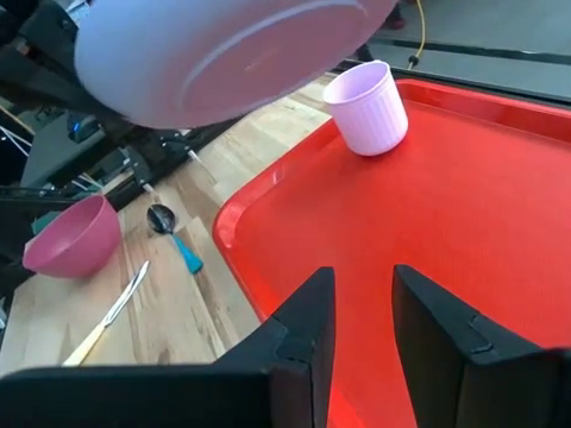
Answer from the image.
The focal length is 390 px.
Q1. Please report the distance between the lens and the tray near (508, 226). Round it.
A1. Around 32 cm.

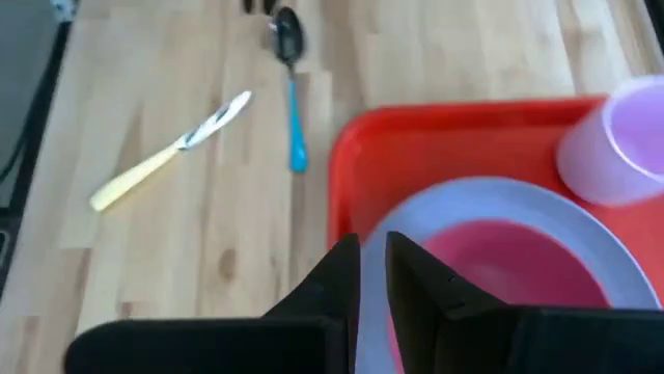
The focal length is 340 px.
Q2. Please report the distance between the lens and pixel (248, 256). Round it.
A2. Around 34 cm.

